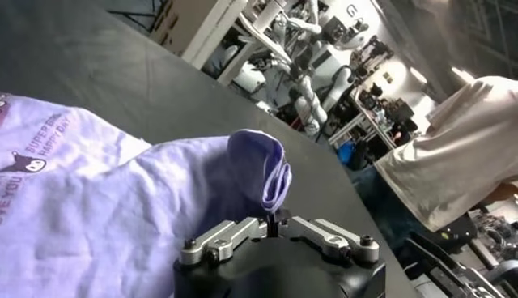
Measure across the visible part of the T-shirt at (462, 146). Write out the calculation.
Real size ≈ 35.2 cm
Edges: (436, 111), (494, 188)
Size in pixels = √((494 - 436)² + (188 - 111)²) = 96 px
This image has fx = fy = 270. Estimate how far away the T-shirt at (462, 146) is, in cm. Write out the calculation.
Depth = focal length · real size / size in pixels = 270 · 35.2 / 96 = 99.0 cm
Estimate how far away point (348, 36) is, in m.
1.943
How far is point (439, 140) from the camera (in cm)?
103.2
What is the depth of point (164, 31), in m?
1.536
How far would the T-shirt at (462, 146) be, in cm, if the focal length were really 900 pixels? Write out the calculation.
Depth = focal length · real size / size in pixels = 900 · 35.2 / 96 = 330.0 cm
